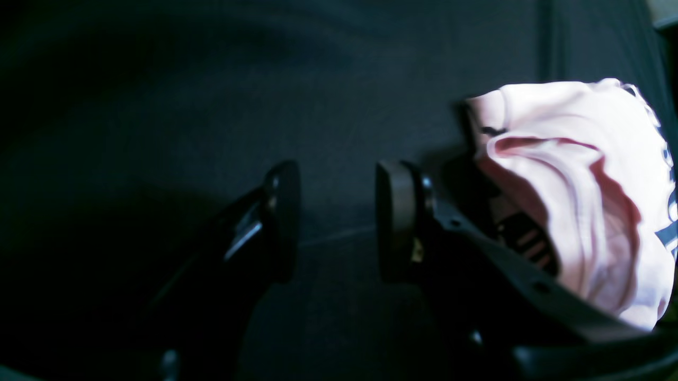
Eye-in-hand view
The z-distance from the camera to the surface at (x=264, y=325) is 14.3cm.
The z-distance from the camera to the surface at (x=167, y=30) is 13.6cm.
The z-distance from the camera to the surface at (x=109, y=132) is 12.4cm.
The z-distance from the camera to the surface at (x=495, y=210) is 20.2cm.
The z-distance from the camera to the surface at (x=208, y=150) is 13.9cm.
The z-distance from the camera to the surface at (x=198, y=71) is 14.0cm.
